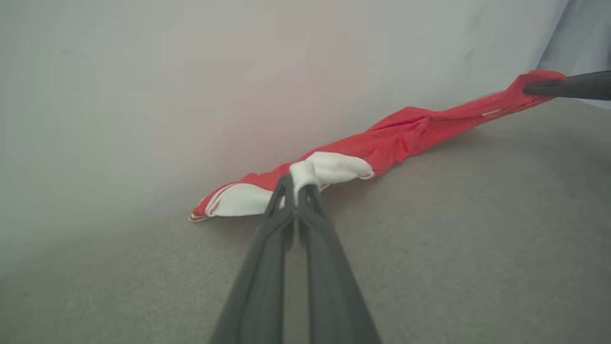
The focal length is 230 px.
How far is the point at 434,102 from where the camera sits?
1.961 ft

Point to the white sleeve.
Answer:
(334,167)

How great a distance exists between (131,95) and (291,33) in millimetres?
259

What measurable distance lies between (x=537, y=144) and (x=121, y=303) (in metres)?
0.53

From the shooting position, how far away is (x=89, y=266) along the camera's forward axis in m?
0.23

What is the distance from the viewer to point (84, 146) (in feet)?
1.13

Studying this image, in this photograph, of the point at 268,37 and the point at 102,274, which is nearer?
the point at 102,274

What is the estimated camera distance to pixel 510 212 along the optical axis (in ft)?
0.75

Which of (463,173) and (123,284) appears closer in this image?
(123,284)

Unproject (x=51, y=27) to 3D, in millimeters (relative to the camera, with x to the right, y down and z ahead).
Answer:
(-308, -162, 262)

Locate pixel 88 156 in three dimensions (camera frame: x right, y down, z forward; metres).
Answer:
(-0.339, -0.009, 0.353)

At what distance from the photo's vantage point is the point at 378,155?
0.28 meters

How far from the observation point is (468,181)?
0.27 m

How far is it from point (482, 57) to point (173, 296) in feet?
2.57

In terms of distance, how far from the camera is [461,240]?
209 mm

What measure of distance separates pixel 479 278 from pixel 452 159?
173 millimetres

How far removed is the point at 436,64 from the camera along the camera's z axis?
0.54 m

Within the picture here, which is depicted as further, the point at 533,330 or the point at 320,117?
the point at 320,117
